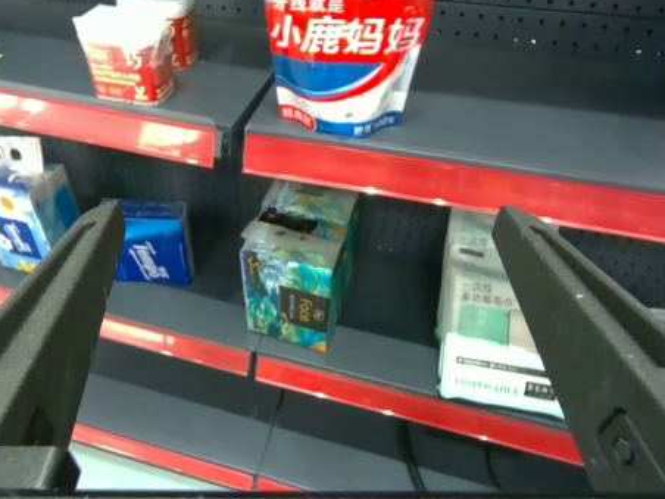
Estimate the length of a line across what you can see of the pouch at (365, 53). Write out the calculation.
Actual span ≈ 13.3 cm
Edges: (271, 53), (418, 53)
Apparent span = 418 - 271 = 147 px
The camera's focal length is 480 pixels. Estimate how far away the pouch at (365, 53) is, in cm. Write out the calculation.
Distance from the camera = focal length × actual span / apparent span = 480 × 13.3 / 147 = 43.4 cm
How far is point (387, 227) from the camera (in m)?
0.87
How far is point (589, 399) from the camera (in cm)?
8.7
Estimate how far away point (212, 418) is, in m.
0.99
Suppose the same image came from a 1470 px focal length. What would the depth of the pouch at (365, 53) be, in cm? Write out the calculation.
Distance from the camera = focal length × actual span / apparent span = 1470 × 13.3 / 147 = 133.0 cm
